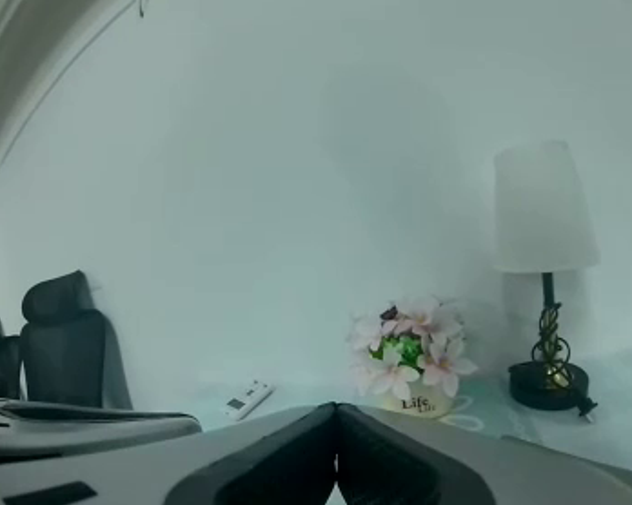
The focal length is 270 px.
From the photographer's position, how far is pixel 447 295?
44.0 cm

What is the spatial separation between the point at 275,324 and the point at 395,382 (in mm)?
310

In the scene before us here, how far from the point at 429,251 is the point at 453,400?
24.9 centimetres

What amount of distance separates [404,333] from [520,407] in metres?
0.223

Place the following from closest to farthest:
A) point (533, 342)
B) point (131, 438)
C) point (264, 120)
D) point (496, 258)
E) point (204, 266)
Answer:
point (131, 438) < point (496, 258) < point (533, 342) < point (264, 120) < point (204, 266)

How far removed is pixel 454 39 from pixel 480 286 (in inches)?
18.39

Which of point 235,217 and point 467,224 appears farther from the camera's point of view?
point 235,217

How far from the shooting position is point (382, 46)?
46.3cm

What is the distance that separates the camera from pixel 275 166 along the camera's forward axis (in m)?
0.546

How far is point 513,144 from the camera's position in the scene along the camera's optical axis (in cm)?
39.0

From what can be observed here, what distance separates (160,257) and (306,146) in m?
0.462

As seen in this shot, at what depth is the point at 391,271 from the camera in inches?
18.58

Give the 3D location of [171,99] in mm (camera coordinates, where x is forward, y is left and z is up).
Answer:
(659, 391, 414)

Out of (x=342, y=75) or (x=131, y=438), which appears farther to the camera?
(x=342, y=75)

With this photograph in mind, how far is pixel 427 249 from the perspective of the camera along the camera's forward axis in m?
0.449

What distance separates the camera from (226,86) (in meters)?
0.591

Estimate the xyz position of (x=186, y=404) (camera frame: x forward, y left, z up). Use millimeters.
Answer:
(534, 295, -330)

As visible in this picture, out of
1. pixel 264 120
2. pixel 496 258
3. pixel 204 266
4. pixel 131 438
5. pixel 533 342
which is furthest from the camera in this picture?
pixel 204 266

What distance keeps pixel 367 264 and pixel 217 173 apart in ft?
1.277

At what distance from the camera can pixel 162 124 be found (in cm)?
66.9

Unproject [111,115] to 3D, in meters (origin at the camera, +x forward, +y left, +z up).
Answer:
(0.769, 0.682, 0.461)

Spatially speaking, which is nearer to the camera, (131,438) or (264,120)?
(131,438)

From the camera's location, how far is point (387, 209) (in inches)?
18.56
